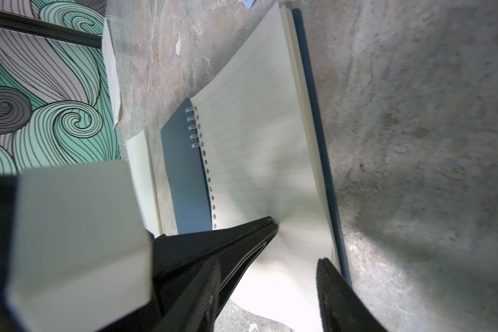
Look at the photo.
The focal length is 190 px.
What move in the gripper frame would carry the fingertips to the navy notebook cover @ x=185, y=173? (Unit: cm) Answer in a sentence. It's 10.6 cm to the left, 3.9 cm down and 15.7 cm forward.
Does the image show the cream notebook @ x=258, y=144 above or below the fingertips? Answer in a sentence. The cream notebook @ x=258, y=144 appears above the fingertips in the image.
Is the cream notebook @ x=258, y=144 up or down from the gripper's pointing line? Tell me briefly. It's up.
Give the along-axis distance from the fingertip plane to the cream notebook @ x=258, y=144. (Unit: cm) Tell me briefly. Something like 7.9 cm.
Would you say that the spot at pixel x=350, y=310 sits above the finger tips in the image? No.
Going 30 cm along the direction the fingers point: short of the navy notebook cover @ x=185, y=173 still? no
